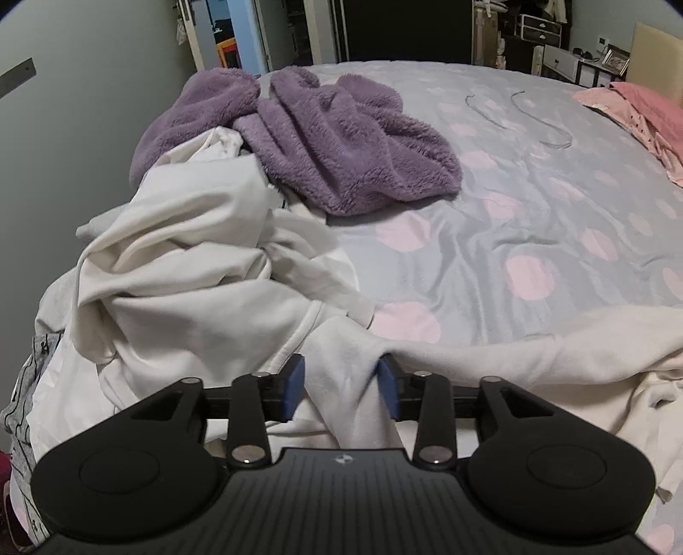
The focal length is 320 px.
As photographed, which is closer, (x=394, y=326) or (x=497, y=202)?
(x=394, y=326)

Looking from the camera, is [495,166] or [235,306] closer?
[235,306]

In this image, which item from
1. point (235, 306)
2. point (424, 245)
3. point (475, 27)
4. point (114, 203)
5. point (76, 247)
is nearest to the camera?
point (235, 306)

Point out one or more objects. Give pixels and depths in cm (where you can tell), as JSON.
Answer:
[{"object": "spotted grey bedsheet", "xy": [534, 205], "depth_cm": 43.7}, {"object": "white garment", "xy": [512, 354]}, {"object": "purple fleece garment", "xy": [325, 132], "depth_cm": 39.5}]

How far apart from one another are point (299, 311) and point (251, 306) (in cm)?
3.5

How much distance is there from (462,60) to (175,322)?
2.522 m

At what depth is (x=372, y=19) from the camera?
1644 millimetres

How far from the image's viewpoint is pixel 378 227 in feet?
1.386

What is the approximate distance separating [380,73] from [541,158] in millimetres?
750

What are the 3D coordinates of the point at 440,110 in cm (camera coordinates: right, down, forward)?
(25.2, -45.5, 71.2)

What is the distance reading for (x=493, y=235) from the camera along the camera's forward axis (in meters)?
0.395

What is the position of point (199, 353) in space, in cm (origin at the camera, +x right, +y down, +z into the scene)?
(-9.3, 4.3, 18.7)

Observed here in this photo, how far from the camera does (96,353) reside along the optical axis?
0.190 meters

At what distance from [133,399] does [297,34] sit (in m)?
4.565

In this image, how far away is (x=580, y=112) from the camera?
766 mm

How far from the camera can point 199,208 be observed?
21.1cm

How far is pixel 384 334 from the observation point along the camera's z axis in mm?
320

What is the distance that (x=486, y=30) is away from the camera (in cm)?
162.0
